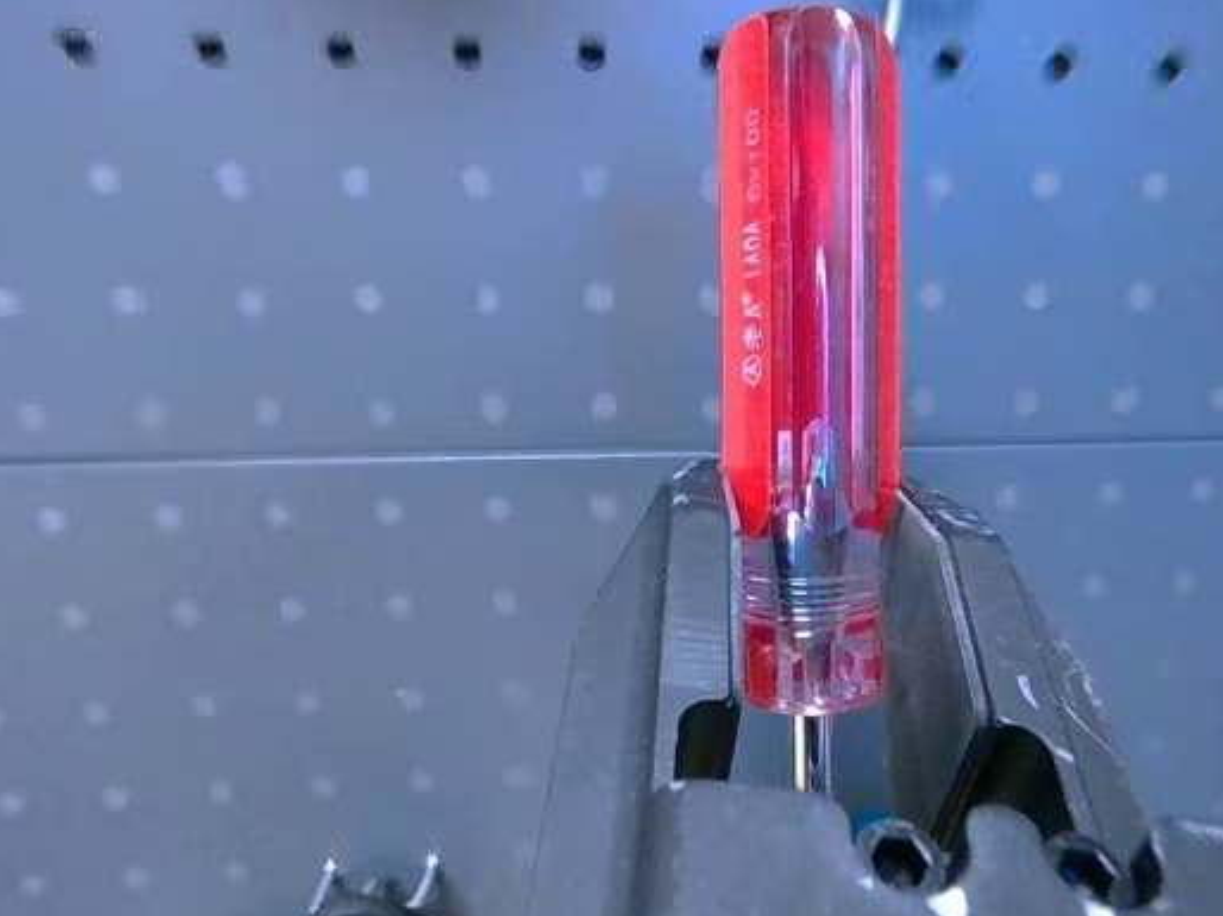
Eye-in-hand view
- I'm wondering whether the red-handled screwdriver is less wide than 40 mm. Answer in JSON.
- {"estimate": true}
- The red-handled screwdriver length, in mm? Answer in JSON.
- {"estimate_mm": 92}
